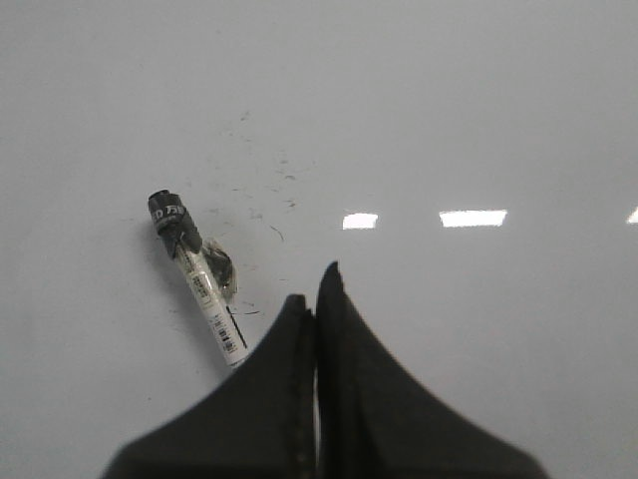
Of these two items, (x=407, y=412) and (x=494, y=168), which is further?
(x=494, y=168)

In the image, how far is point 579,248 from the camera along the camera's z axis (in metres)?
0.326

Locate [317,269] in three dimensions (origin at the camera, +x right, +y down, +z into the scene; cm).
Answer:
(-0.2, 3.5, 32.2)

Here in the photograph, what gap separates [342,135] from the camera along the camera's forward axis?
1.078 feet

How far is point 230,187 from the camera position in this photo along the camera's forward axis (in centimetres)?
32.4

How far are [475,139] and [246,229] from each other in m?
0.164

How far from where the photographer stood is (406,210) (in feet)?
1.070

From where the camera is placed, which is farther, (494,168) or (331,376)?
(494,168)

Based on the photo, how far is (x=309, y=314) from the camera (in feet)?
0.374

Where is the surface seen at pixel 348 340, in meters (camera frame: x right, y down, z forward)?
(0.005, 0.023, 0.091)

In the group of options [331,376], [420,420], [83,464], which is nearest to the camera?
[420,420]

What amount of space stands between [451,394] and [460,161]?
15.3 cm

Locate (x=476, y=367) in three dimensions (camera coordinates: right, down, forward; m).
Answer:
(0.101, 0.098, 0.319)

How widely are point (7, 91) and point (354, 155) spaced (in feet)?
0.760

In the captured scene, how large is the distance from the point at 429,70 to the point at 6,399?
0.347 meters

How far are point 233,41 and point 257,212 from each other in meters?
0.116

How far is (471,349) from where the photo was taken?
1.051ft

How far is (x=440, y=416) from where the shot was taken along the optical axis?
6.7 centimetres

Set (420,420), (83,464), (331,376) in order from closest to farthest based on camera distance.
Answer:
(420,420)
(331,376)
(83,464)

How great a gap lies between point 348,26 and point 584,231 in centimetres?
20.9

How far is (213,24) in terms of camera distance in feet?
1.088

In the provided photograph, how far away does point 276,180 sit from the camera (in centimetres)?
32.5

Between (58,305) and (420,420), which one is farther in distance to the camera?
(58,305)
